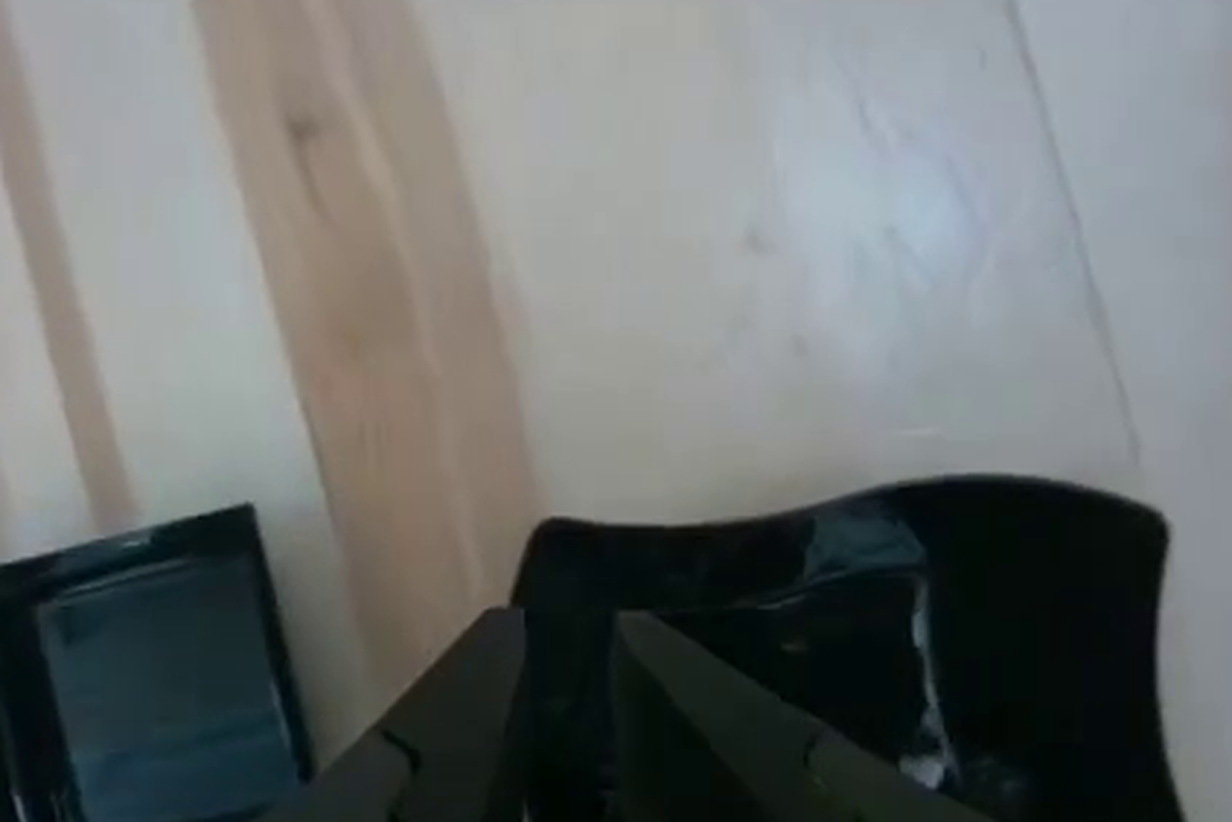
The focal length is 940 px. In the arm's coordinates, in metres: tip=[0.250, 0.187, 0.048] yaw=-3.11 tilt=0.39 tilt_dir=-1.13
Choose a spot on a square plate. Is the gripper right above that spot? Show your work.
Square plate: at (115, 671)
Where the gripper would land: (583, 616)
Error right in the image ~ -0.083 m
Error up in the image ~ -0.014 m
Image right, in the arm's axes = (cos(yaw), sin(yaw)) = (cos(-3.11), sin(-3.11)) = (-1.000, -0.032)
Image up, in the arm's axes = (-sin(yaw), cos(yaw)) = (0.032, -1.000)
Move = error right * image right + error up * image up = -0.083 * (-1.000, -0.032) + (-0.014) * (0.032, -1.000) = (0.083, 0.017) m
Target = tip + move = (0.250, 0.187) + (0.083, 0.017) = (0.333, 0.204) m
Distance to move = sqrt(0.083**2 + 0.017**2) = 0.085 m
Lined up (within 0.02 m)? 0.085 >= 0.02, so no
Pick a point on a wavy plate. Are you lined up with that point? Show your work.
Wavy plate: at (945, 657)
Where the gripper would land: (583, 616)
Error right in the image ~ 0.050 m
Error up in the image ~ -0.005 m
Image right, in the arm's axes = (cos(yaw), sin(yaw)) = (cos(-3.11), sin(-3.11)) = (-1.000, -0.032)
Image up, in the arm's axes = (-sin(yaw), cos(yaw)) = (0.032, -1.000)
Move = error right * image right + error up * image up = 0.050 * (-1.000, -0.032) + (-0.005) * (0.032, -1.000) = (-0.050, 0.003) m
Target = tip + move = (0.250, 0.187) + (-0.050, 0.003) = (0.200, 0.190) m
Distance to move = sqrt((-0.050)**2 + 0.003**2) = 0.050 m
Lined up (within 0.02 m)? 0.050 >= 0.02, so no
